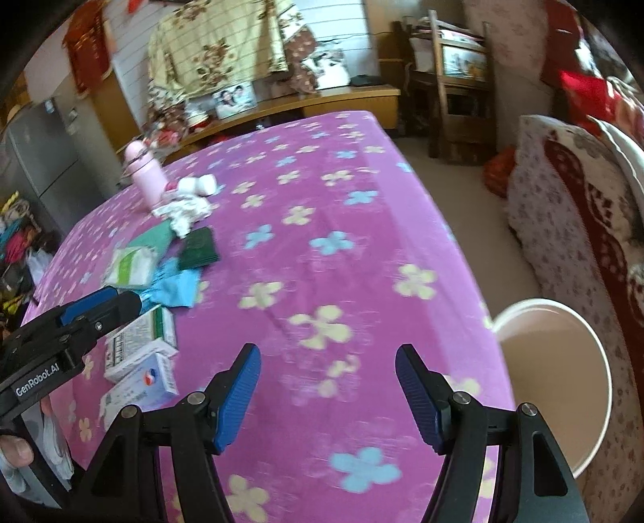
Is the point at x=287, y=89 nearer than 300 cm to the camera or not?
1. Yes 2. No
1
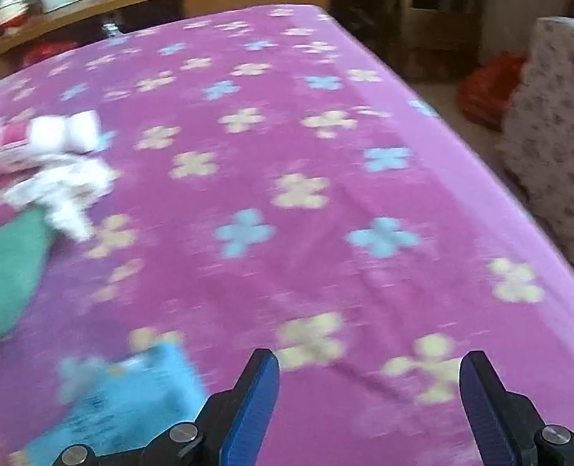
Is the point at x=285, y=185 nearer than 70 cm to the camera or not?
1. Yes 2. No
1
